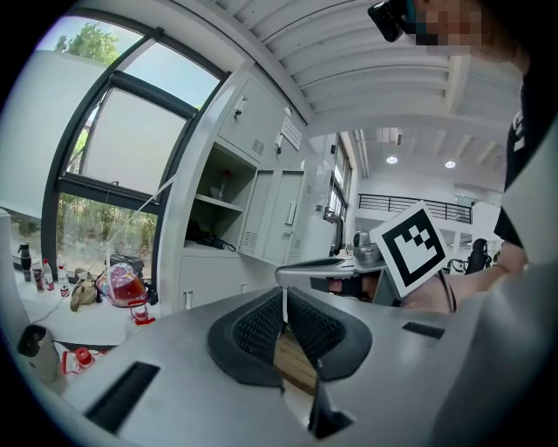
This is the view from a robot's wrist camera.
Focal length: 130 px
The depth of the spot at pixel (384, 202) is 5.42 meters.
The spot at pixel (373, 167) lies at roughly 5.67 meters from the camera.
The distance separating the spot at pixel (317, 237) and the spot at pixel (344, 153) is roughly 5.22 meters.
